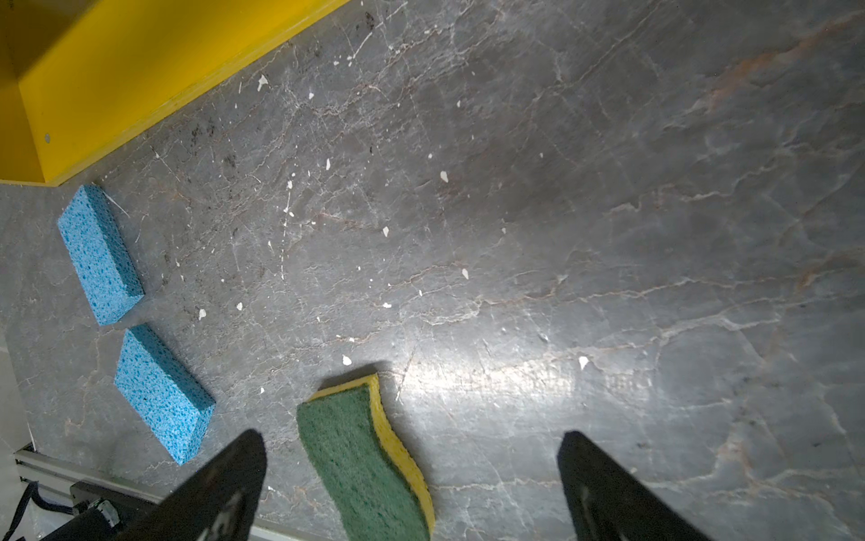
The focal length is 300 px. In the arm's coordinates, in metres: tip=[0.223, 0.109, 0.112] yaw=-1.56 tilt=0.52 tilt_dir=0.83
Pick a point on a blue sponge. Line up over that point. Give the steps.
Blue sponge: at (154, 382)
Going straight down, the gripper lands at: (474, 336)
Offset right in the image ≈ -0.313 m
Offset up in the image ≈ -0.076 m
Image right, in the arm's axes = (cos(yaw), sin(yaw)) = (cos(-1.56), sin(-1.56)) = (0.011, -1.000)
Image up, in the arm's axes = (-sin(yaw), cos(yaw)) = (1.000, 0.011)
Move = offset right × image right + offset up × image up = -0.313 × (0.011, -1.000) + (-0.076) × (1.000, 0.011) = (-0.079, 0.312) m
Target = tip + move = (0.223, 0.109) + (-0.079, 0.312) = (0.144, 0.421) m
Length of the move = √((-0.079)² + 0.312²) = 0.322 m
Lined up to begin with (within 0.02 m)? 0.322 ≥ 0.02, so no
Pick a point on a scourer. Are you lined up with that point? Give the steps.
Scourer: at (367, 470)
Going straight down, the gripper lands at: (474, 336)
Offset right in the image ≈ -0.065 m
Offset up in the image ≈ -0.088 m
Image right, in the arm's axes = (cos(yaw), sin(yaw)) = (cos(-1.56), sin(-1.56)) = (0.011, -1.000)
Image up, in the arm's axes = (-sin(yaw), cos(yaw)) = (1.000, 0.011)
Move = offset right × image right + offset up × image up = -0.065 × (0.011, -1.000) + (-0.088) × (1.000, 0.011) = (-0.089, 0.064) m
Target = tip + move = (0.223, 0.109) + (-0.089, 0.064) = (0.134, 0.173) m
Length of the move = √((-0.089)² + 0.064²) = 0.110 m
Lined up (within 0.02 m)? 0.110 ≥ 0.02, so no
